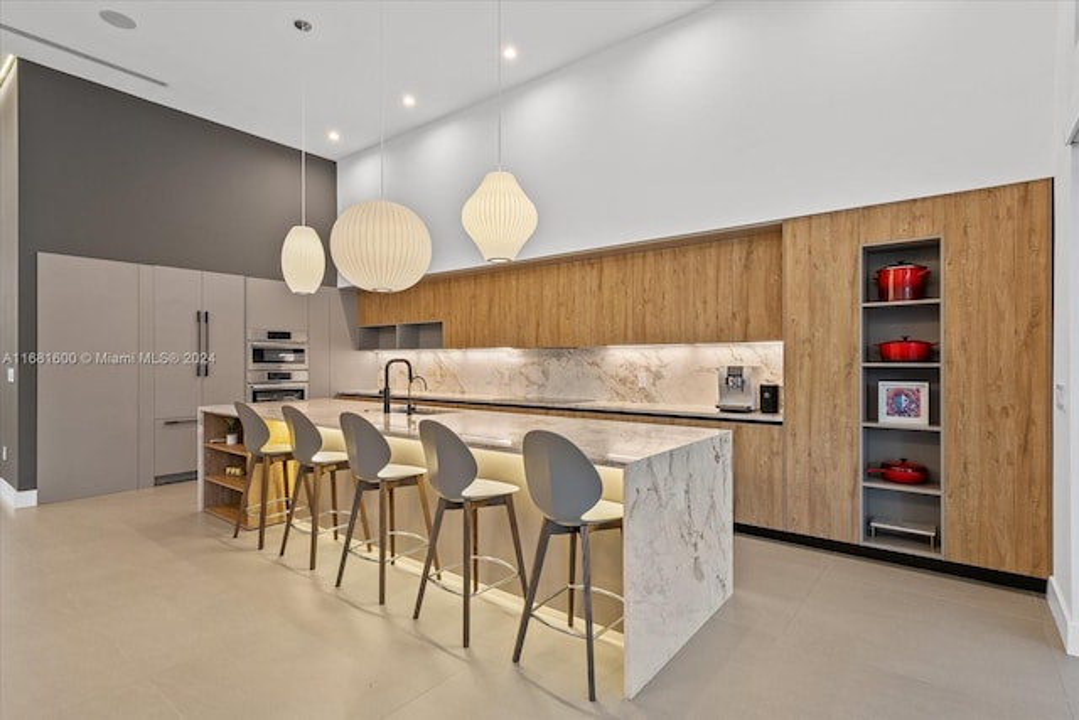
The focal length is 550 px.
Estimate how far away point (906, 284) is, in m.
3.447
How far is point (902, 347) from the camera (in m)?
3.445
